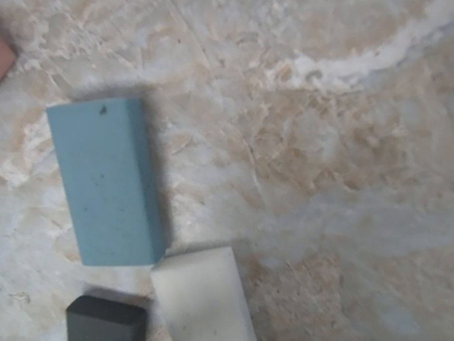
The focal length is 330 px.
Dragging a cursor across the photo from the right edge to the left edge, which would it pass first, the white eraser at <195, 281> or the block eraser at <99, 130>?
The white eraser.

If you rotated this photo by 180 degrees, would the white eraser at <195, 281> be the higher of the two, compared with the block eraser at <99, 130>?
Yes.

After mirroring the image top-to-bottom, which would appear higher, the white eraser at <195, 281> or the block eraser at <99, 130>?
The white eraser.

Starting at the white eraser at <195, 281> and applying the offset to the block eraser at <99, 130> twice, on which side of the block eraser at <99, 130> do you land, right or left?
Left.

